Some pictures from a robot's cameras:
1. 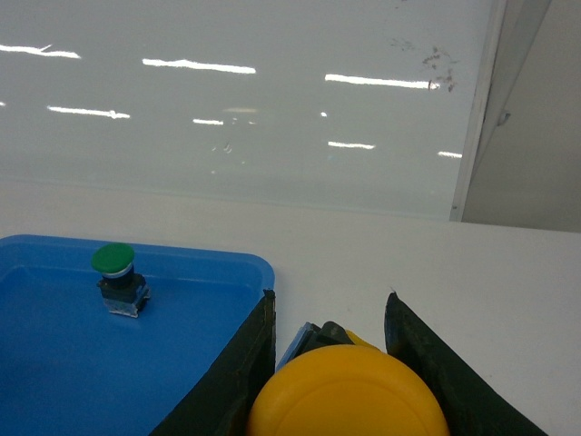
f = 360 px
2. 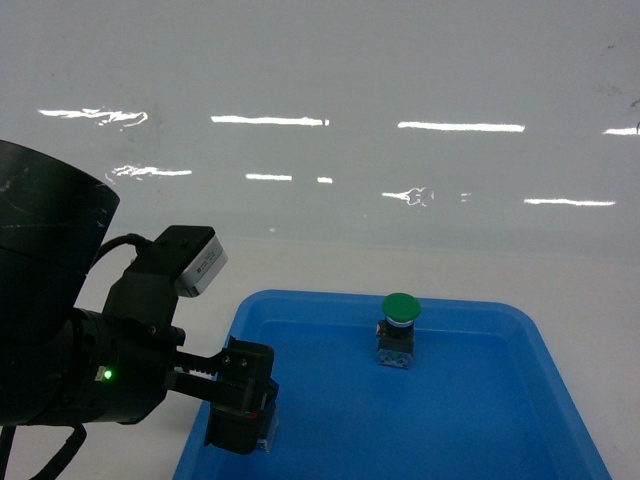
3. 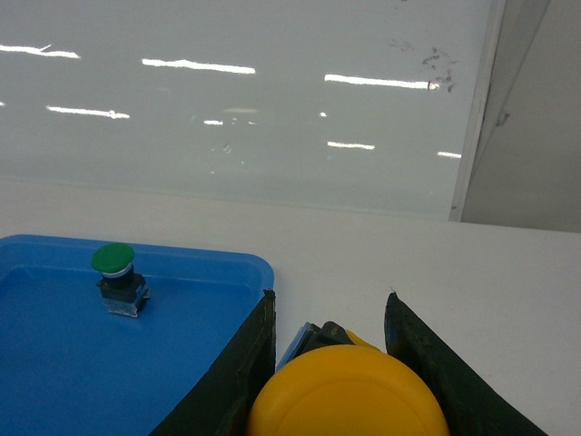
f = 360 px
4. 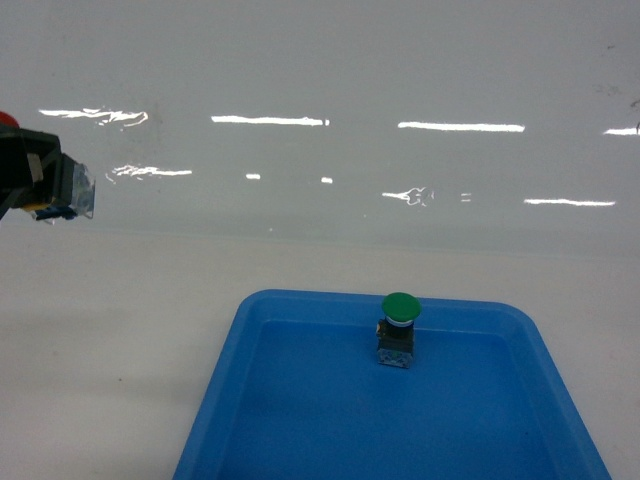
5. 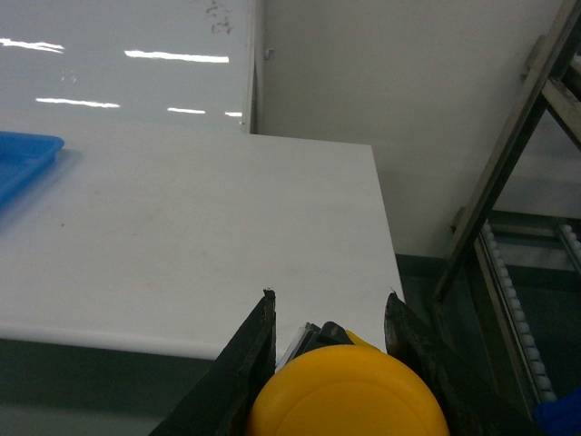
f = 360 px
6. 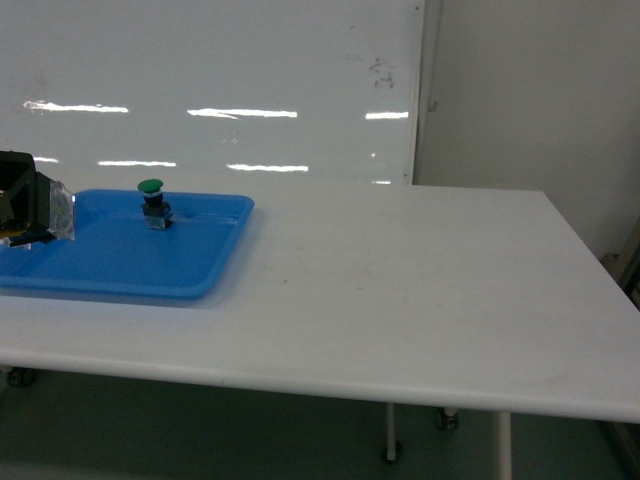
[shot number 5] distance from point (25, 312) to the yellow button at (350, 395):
44.8 centimeters.
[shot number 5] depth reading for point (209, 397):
6.4 centimeters.
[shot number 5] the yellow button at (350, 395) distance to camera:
6.5 centimeters.
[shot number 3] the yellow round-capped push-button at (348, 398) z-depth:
6.5 centimeters.
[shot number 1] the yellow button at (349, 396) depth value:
6.5 centimeters.
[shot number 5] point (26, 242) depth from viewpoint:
46.5 centimeters.
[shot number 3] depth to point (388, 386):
6.6 centimeters.
